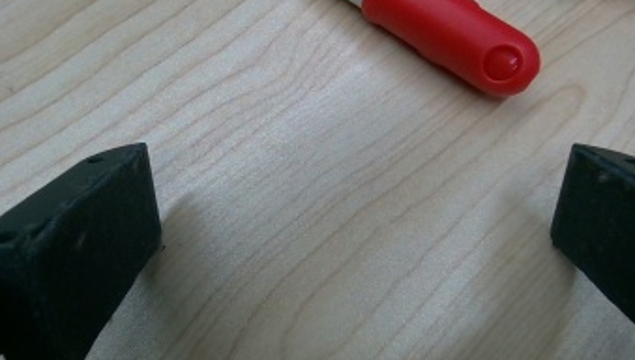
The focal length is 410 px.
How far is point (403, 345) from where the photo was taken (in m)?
0.086

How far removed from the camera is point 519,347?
0.085m

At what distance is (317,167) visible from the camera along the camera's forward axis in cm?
10.1

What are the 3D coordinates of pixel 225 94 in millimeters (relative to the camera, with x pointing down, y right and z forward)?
(-23, -25, 109)

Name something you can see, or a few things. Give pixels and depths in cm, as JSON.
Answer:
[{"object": "red cap", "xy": [444, 25], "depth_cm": 9.8}]

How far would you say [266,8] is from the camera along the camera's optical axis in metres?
0.120

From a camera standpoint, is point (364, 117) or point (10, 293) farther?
point (364, 117)

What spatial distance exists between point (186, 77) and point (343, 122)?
0.045 metres

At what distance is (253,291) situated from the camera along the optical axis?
0.091 meters

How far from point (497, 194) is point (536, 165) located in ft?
0.044

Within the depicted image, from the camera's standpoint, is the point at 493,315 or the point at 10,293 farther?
the point at 493,315

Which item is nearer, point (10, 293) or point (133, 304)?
point (10, 293)

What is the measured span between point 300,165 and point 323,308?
34mm

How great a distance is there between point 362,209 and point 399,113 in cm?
2.8

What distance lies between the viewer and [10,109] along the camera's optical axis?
0.357 ft

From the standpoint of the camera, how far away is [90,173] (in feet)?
0.224

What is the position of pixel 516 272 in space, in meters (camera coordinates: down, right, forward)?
(0.021, 0.045, 0.091)

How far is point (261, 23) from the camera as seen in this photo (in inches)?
4.63
